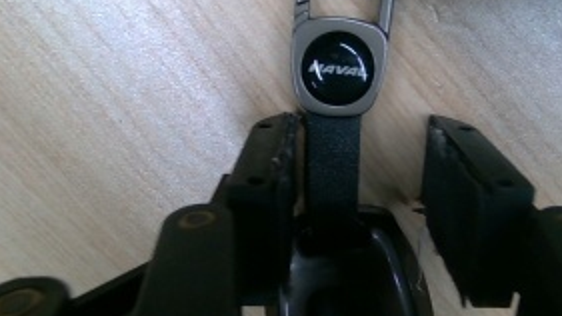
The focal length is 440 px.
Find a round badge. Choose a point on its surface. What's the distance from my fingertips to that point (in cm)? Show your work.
Where the fingertips would meet: pixel (359, 161), depth ≈ 11.2 cm
Round badge: pixel (337, 69), depth ≈ 8.1 cm
Ahead = object depth - fingertip depth = 8.1 - 11.2 = -3.1 cm
Right of the fingertips ≈ -0.7 cm
Down from the fingertips ≈ -1.9 cm
Total distance = √(ahead² + right² + down²) = √((-3.1)² + (-0.7)² + (-1.9)²) = 3.7 cm
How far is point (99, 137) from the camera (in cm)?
10.6
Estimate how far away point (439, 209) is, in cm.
8.5
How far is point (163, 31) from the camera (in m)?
0.099
